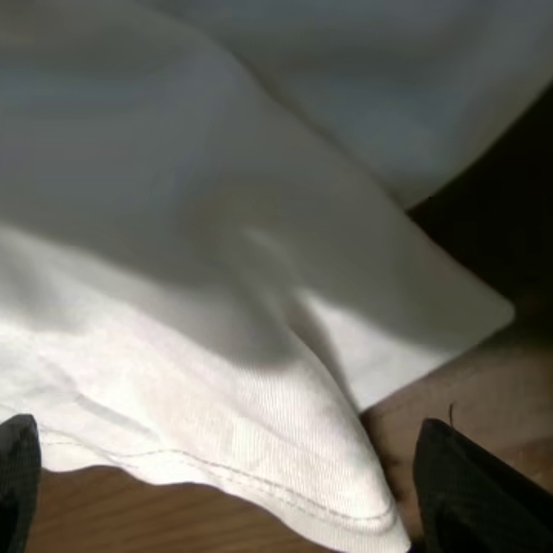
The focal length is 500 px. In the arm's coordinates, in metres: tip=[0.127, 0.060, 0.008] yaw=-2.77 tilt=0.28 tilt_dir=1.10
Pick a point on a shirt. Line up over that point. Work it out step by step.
Shirt: pixel (203, 309)
Where the gripper would land: (242, 394)
Offset right in the picture ≈ -0.009 m
Offset up in the picture ≈ 0.019 m
Picture right, in the arm's axes = (cos(yaw), sin(yaw)) = (cos(-2.77), sin(-2.77)) = (-0.932, -0.363)
Picture up, in the arm's axes = (-sin(yaw), cos(yaw)) = (0.363, -0.932)
Move = offset right × picture right + offset up × picture up = -0.009 × (-0.932, -0.363) + 0.019 × (0.363, -0.932) = (0.015, -0.014) m
Goal = tip + move = (0.127, 0.060) + (0.015, -0.014) = (0.142, 0.046) m
Distance to move = √(0.015² + (-0.014)²) = 0.021 m
Already lined up (within 0.02 m)? 0.021 ≥ 0.02, so no
